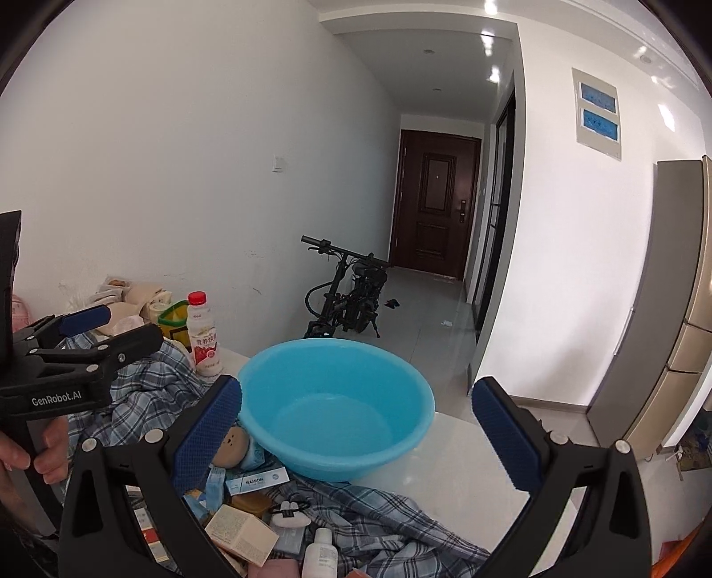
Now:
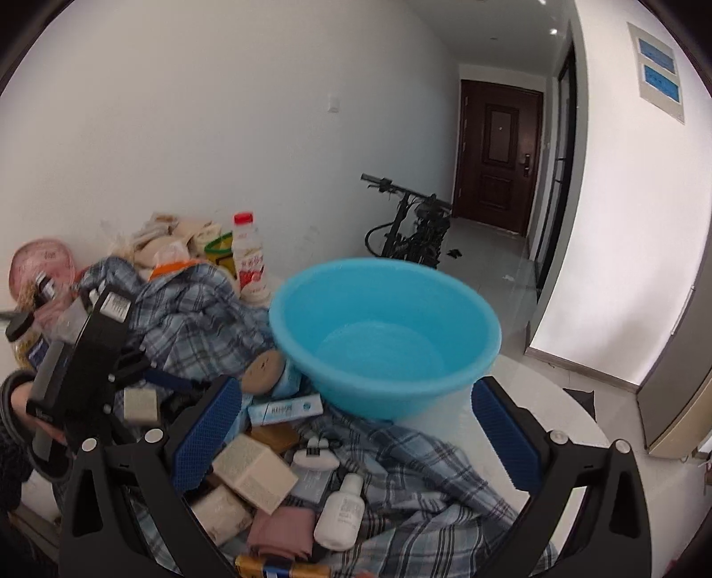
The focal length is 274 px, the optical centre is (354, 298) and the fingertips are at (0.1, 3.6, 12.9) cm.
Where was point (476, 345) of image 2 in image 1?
[415, 415]
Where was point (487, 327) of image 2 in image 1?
[422, 398]
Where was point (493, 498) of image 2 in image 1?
[444, 533]
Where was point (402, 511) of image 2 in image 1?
[368, 553]
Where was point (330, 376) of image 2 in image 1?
[290, 454]
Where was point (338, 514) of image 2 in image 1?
[318, 560]
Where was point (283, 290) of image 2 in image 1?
[242, 372]
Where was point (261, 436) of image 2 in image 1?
[241, 504]
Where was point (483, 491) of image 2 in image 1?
[434, 529]
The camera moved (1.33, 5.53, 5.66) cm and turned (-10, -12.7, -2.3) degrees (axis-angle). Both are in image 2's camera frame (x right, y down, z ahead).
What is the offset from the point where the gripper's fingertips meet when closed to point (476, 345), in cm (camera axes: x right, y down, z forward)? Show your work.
In image 1: (415, 415)
Lens distortion: too large to triangulate
Estimated depth: about 32.9 cm
Right of the camera: about 16.0 cm
Down from the camera: about 6.1 cm
From the fingertips = (right, down, depth) - fingertips = (16.0, 6.1, 32.9) - (0.1, 3.6, 12.9) = (15.9, 2.5, 20.0) cm
Between the fingers? no
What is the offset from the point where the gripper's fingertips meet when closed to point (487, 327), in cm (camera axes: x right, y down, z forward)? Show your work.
In image 1: (422, 398)
Lens distortion: too large to triangulate
Estimated depth: about 32.7 cm
Right of the camera: about 17.4 cm
Down from the camera: about 3.8 cm
From the fingertips = (right, down, depth) - fingertips = (17.4, 3.8, 32.7) - (0.1, 3.6, 12.9) = (17.3, 0.2, 19.8) cm
Between the fingers? no
